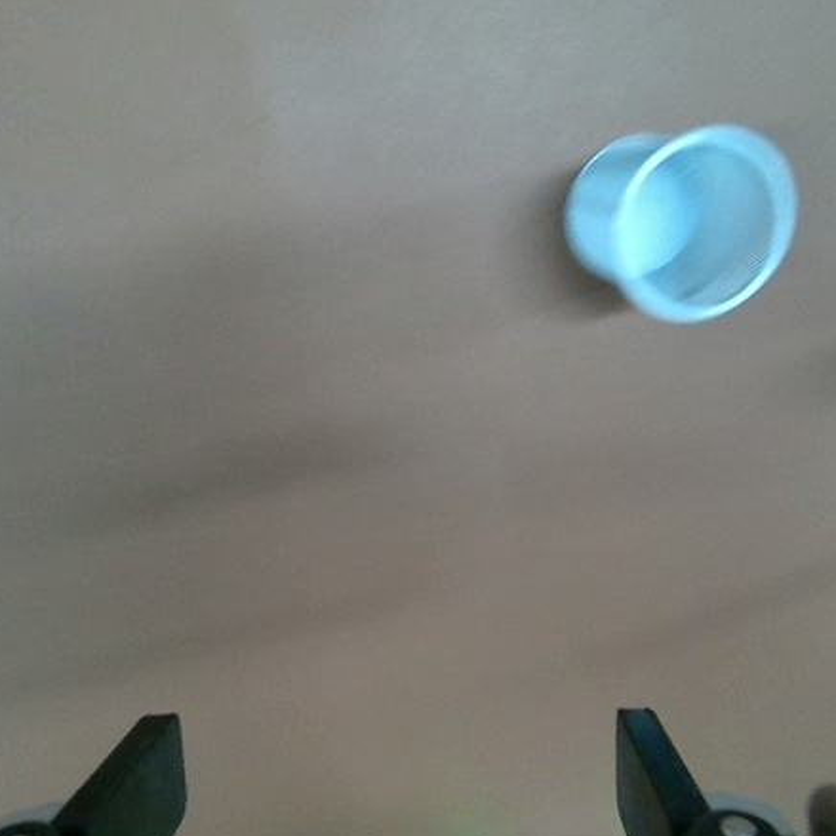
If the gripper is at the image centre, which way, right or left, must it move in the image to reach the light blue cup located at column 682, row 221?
right
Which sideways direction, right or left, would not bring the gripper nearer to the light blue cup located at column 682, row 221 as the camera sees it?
left
